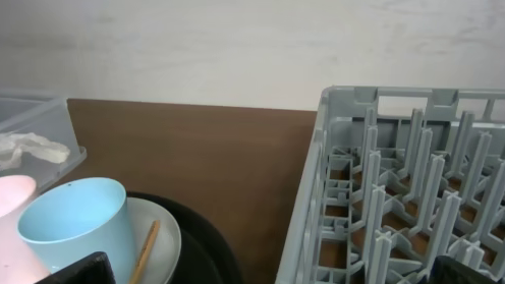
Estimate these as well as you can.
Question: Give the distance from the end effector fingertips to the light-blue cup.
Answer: The gap from the gripper tips to the light-blue cup is around 25 cm.

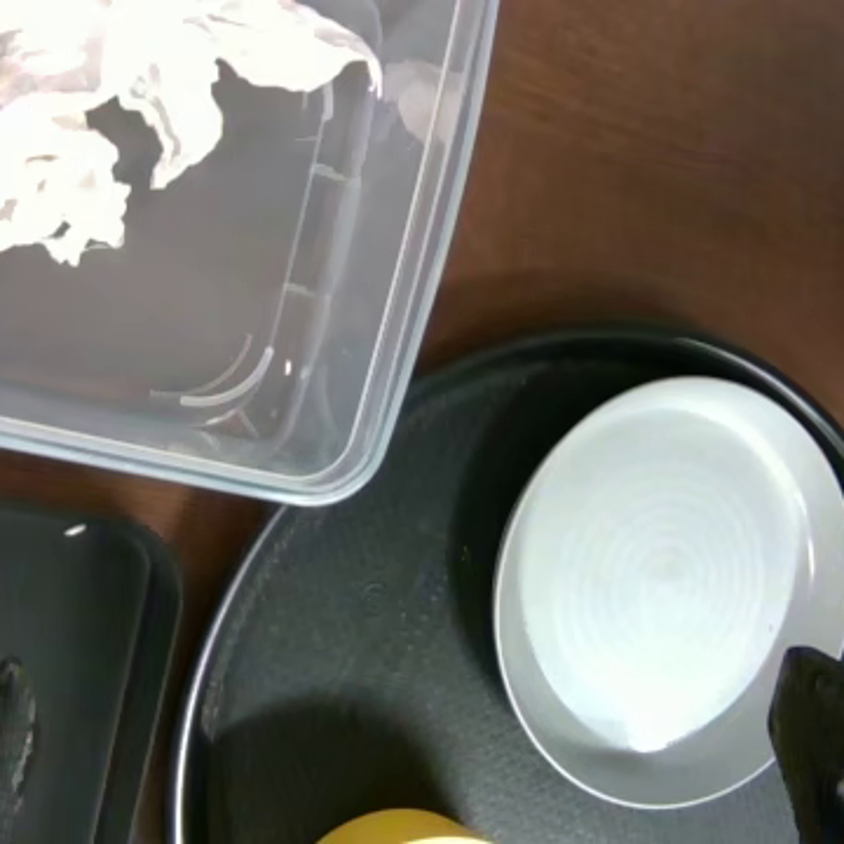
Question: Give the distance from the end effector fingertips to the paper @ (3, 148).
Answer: The gap from the gripper tips to the paper @ (3, 148) is around 21 cm.

